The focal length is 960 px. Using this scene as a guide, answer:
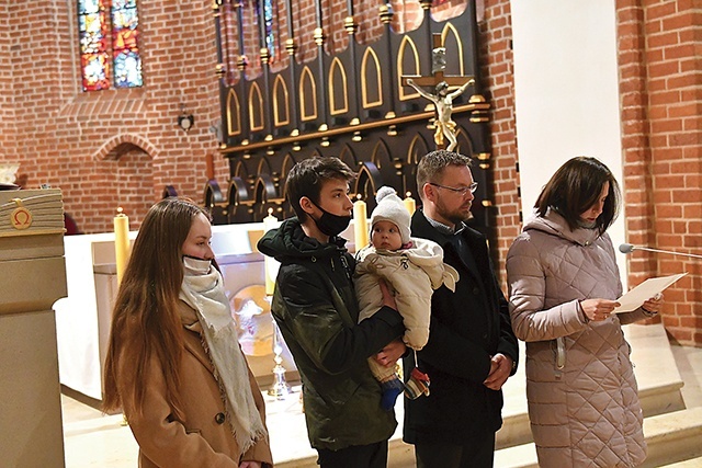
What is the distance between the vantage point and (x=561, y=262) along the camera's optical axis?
10.1 ft

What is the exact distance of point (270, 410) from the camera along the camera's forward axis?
4.85 meters

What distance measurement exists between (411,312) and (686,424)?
2.52 metres

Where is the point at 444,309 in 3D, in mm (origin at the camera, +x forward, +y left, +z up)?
(2975, -290, -234)

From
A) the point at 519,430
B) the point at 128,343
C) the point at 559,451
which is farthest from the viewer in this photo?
the point at 519,430

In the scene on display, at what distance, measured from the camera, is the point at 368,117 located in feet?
30.0

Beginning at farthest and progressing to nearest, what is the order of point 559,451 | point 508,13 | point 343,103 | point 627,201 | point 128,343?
point 343,103, point 508,13, point 627,201, point 559,451, point 128,343

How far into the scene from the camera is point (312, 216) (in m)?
2.69

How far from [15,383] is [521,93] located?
5.71 m

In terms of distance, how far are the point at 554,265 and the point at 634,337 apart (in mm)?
3468

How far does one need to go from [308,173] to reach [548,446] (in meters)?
1.21

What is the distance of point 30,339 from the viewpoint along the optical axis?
244cm

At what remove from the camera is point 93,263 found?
541 cm

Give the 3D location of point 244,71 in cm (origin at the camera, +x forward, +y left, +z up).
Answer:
(1161, 129, 196)

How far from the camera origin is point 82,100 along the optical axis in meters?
13.8

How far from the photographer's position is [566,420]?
120 inches

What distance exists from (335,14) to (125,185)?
15.5 ft

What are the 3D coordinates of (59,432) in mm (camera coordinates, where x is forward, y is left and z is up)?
(2475, 749, -511)

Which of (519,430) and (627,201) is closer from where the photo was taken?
(519,430)

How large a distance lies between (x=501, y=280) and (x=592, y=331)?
517 centimetres

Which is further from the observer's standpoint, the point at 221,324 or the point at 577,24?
the point at 577,24

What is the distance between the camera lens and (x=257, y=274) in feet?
18.2

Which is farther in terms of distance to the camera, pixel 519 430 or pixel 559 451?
pixel 519 430
